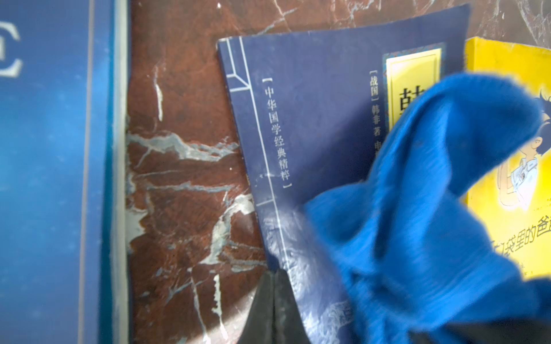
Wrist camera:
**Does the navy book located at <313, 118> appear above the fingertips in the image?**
Yes.

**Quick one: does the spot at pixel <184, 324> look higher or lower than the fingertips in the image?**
The spot at pixel <184, 324> is lower in the image.

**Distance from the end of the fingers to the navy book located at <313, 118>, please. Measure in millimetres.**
79 millimetres in a straight line.

